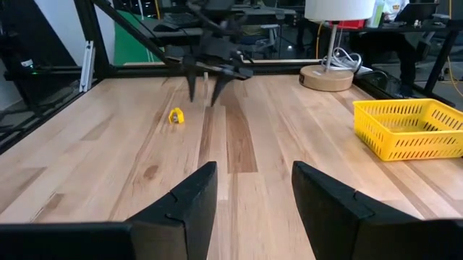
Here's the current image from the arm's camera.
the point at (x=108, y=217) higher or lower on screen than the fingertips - Lower
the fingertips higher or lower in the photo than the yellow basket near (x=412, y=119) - Lower
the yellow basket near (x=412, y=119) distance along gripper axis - 311 mm
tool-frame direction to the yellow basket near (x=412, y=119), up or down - Down
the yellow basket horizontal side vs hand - Right
